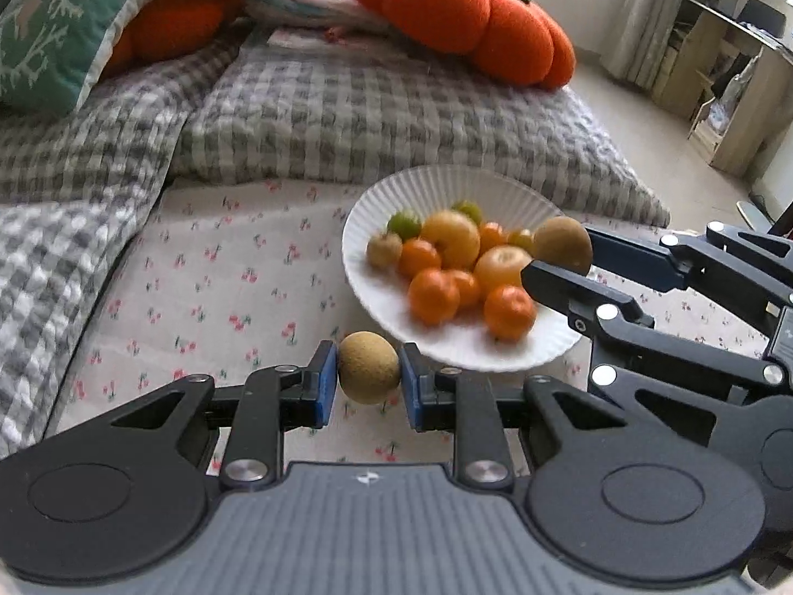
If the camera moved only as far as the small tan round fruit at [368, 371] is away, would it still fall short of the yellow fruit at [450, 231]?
Yes.
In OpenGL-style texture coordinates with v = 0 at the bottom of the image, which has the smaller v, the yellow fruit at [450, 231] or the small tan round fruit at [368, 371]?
The small tan round fruit.
